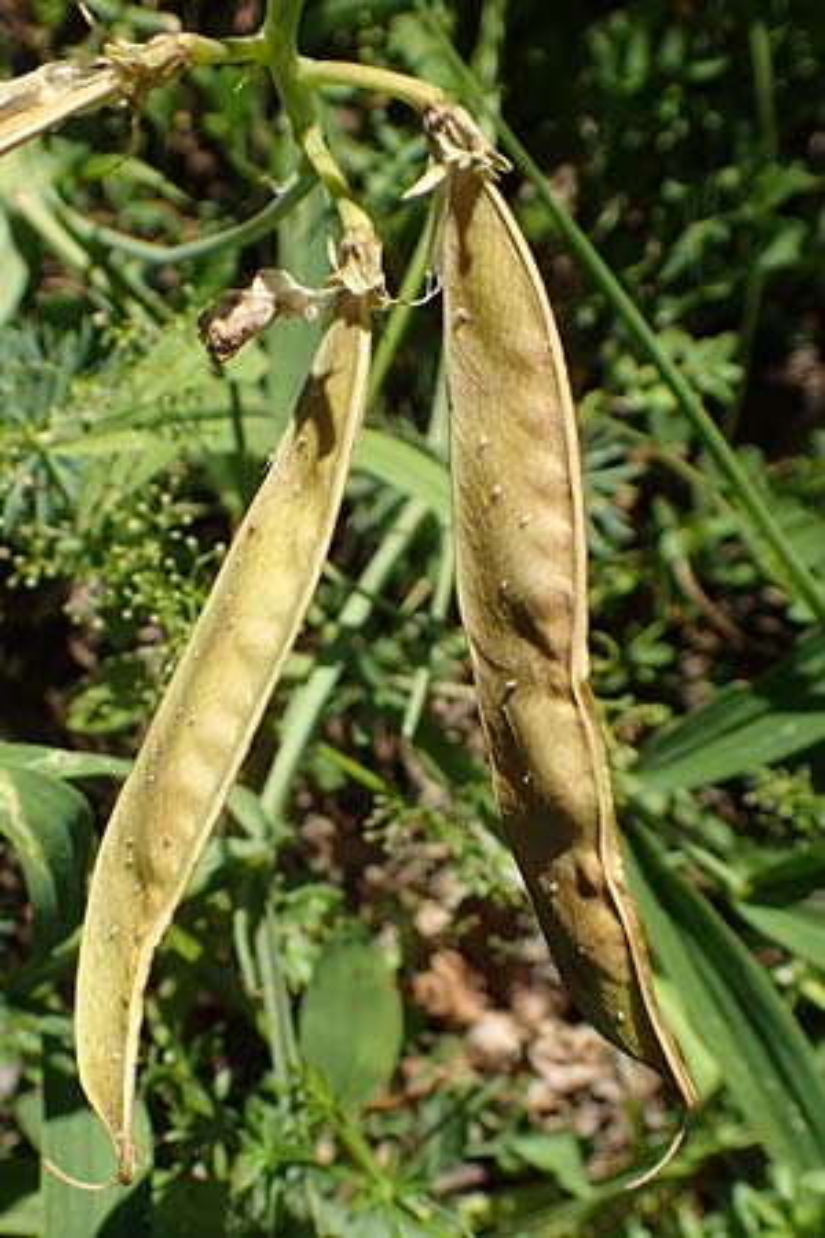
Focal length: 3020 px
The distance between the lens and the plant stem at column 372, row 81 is 23.3 cm.
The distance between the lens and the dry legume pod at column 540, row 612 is 21.6 cm.
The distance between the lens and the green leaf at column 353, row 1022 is 28.9 cm.
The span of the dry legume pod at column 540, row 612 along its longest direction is 7.2 cm.
